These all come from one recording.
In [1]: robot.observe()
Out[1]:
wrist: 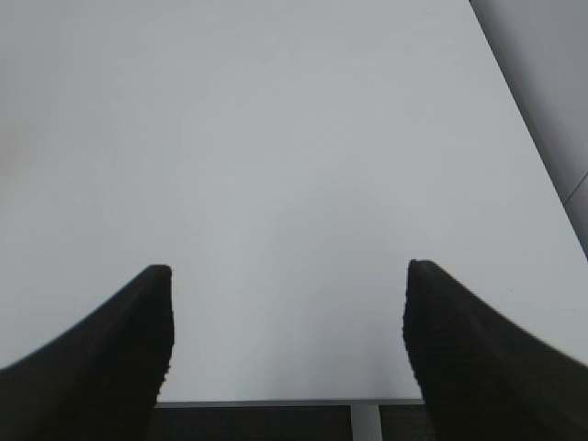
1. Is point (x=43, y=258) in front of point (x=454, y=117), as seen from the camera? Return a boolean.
true
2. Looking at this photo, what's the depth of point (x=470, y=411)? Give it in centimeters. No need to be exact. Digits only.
8
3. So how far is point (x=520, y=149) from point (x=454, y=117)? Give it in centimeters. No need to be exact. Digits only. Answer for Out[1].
7
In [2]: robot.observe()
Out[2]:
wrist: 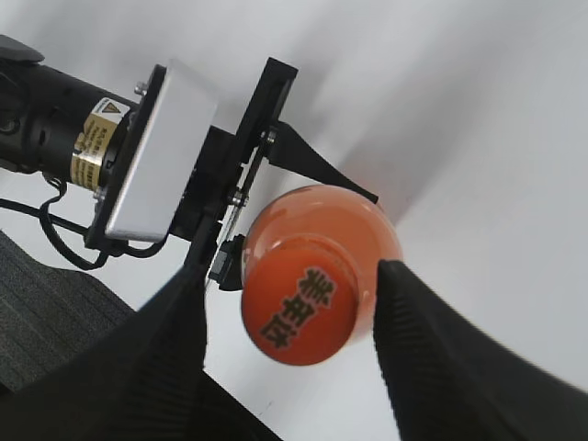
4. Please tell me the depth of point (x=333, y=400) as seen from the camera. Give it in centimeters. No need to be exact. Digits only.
35
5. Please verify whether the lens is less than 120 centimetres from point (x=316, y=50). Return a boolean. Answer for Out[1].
true
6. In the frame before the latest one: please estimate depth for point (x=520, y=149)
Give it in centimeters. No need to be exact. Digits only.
47
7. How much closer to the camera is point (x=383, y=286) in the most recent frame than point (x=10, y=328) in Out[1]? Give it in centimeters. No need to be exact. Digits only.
25
